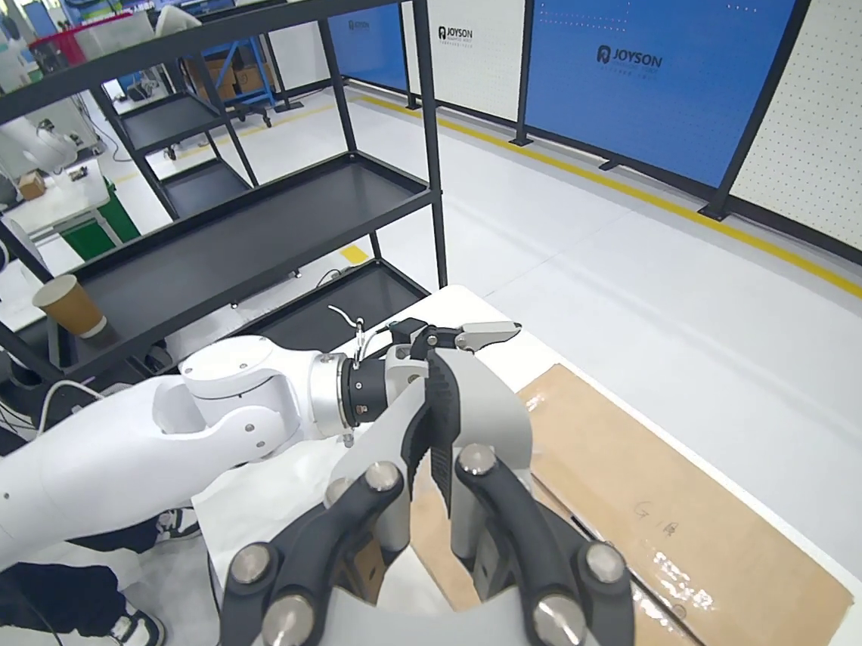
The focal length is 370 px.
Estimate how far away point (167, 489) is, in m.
0.261
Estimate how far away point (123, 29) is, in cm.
41.1
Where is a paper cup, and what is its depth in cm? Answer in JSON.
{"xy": [68, 307], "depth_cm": 54.0}
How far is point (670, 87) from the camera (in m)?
1.838
